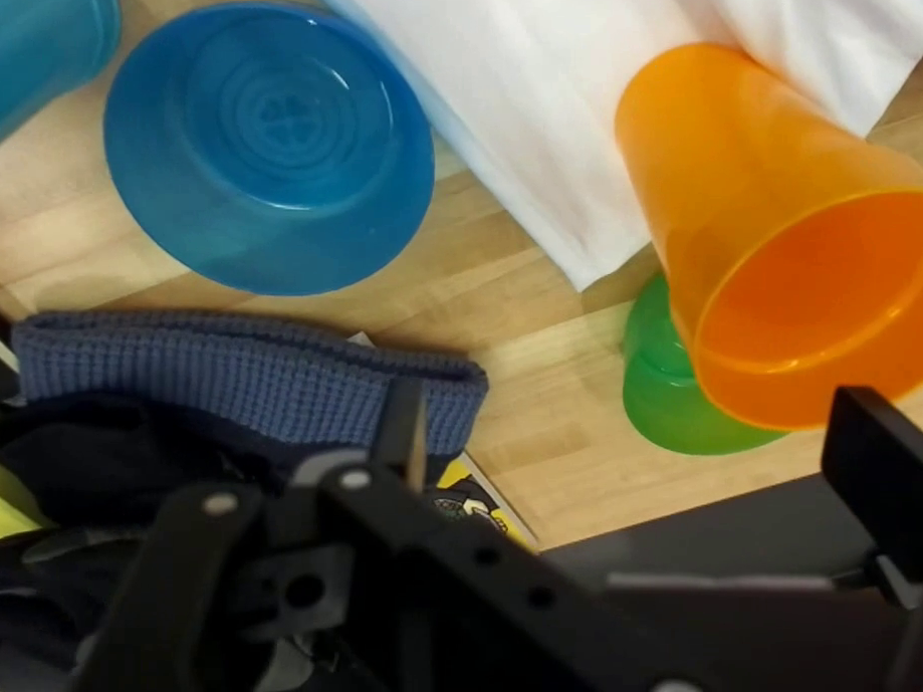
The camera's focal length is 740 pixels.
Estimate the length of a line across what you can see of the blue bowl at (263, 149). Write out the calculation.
Real span ≈ 12.0 cm
Edge pixels: (104, 149), (433, 149)
Span in pixels = 433 − 104 = 329 px
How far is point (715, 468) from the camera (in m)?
0.48
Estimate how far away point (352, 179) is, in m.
0.32
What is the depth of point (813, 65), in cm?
29.1
